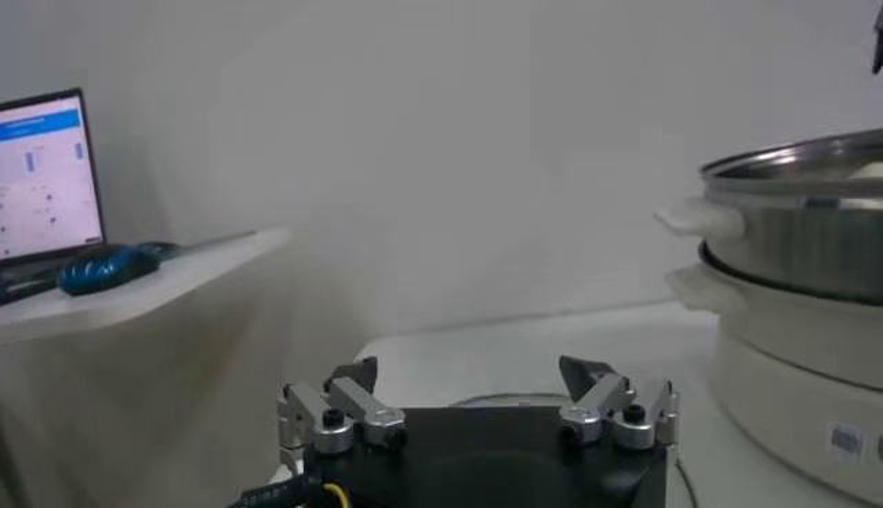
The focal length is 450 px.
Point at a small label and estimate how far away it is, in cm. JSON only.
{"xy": [845, 432], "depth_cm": 28.9}
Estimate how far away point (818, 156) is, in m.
0.43
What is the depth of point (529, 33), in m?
0.62
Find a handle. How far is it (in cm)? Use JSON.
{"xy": [697, 217], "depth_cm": 34.2}
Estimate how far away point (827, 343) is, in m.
0.29
